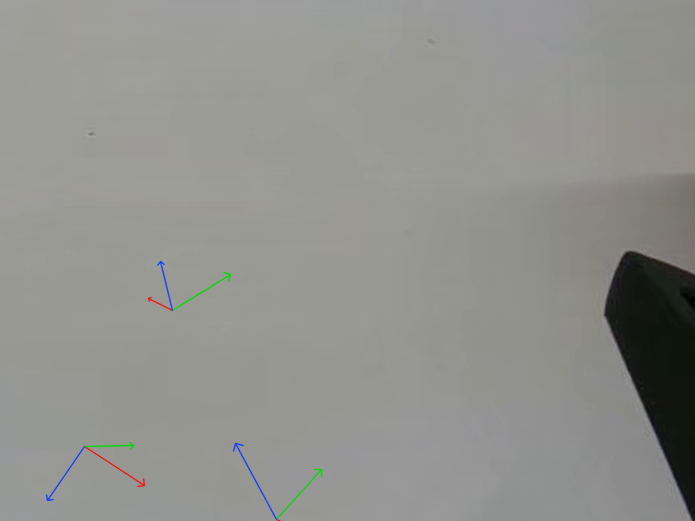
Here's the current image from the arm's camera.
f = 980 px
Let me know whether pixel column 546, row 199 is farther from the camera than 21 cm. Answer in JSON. {"value": true}
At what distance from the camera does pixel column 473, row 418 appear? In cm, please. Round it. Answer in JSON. {"value_cm": 38}
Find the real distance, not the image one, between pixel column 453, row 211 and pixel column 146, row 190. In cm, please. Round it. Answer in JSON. {"value_cm": 15}
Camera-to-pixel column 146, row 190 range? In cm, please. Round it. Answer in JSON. {"value_cm": 47}
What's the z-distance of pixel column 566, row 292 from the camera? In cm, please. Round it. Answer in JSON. {"value_cm": 44}
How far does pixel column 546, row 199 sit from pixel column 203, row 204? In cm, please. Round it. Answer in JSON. {"value_cm": 16}
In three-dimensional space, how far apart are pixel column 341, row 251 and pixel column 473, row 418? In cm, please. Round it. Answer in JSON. {"value_cm": 11}
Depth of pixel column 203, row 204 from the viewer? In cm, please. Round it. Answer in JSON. {"value_cm": 47}
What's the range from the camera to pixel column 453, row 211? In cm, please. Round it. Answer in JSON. {"value_cm": 48}
